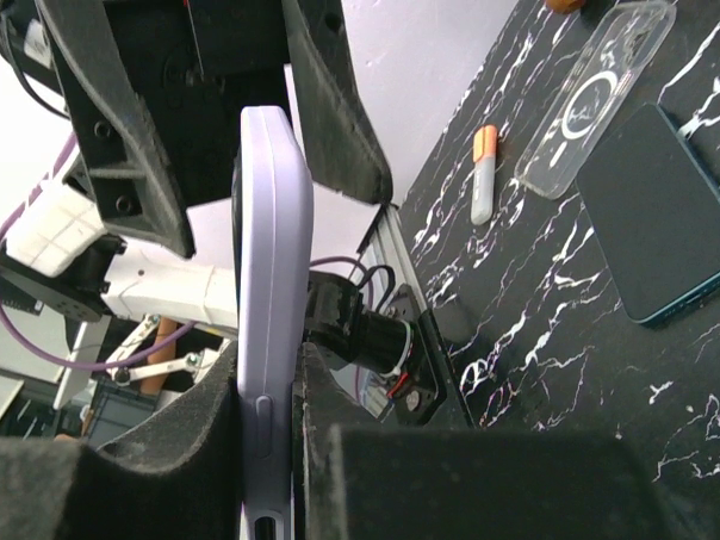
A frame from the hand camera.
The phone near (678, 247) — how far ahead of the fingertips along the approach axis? 114 millimeters
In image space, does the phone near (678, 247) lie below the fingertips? no
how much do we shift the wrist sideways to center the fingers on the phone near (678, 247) 218 millimeters to the right
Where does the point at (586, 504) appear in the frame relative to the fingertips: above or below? below
